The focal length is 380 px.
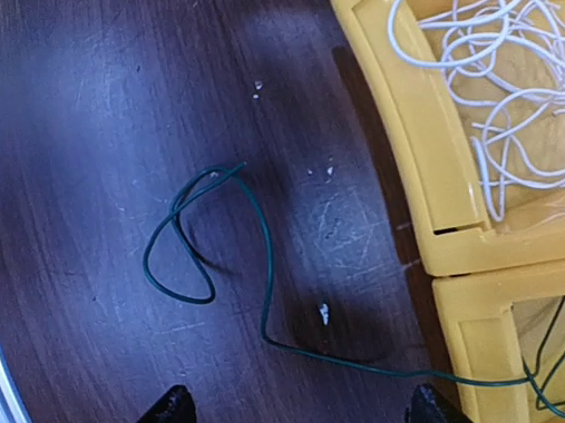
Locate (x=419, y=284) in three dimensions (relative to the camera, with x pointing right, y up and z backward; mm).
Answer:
(59, -32, -155)

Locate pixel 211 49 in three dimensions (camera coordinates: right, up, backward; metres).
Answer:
(-0.033, 0.075, -0.163)

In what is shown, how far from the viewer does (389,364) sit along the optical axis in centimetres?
15.5

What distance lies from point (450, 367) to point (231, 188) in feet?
0.425

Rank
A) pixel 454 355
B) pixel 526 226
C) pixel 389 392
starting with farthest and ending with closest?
pixel 389 392 → pixel 454 355 → pixel 526 226

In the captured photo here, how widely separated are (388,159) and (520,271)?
7.7 cm

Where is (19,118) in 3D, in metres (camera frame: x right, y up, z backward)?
(-0.143, 0.050, -0.167)

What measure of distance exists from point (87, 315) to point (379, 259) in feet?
0.456

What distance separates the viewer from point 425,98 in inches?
4.54

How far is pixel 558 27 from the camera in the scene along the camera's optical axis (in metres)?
0.151

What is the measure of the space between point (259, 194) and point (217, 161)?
0.023 m

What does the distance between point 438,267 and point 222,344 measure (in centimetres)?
9.7

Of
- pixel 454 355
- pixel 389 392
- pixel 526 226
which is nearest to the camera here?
pixel 526 226

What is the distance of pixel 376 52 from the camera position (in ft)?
0.404

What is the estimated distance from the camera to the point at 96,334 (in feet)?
0.530

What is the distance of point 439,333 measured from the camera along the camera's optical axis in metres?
0.154

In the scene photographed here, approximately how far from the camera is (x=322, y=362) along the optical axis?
157 mm

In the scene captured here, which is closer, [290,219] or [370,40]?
[370,40]

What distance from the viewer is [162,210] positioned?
0.161 metres

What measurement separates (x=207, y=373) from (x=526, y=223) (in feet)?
0.469

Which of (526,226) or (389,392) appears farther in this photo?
(389,392)

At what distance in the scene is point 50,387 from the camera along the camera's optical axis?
0.162 m

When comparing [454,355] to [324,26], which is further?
[324,26]
